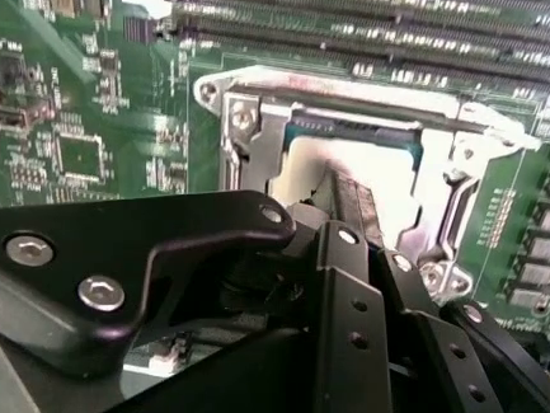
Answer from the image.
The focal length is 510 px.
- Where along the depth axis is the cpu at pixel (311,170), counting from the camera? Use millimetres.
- Roughly 162 millimeters
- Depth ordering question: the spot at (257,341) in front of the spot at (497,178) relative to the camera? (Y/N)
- Y
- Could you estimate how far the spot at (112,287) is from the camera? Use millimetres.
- Roughly 76 millimeters
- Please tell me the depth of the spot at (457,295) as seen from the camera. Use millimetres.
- Roughly 180 millimeters
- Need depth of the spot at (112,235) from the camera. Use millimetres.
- Roughly 87 millimeters
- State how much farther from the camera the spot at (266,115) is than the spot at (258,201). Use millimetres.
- Roughly 36 millimeters
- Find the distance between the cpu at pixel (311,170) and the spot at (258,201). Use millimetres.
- Roughly 46 millimeters
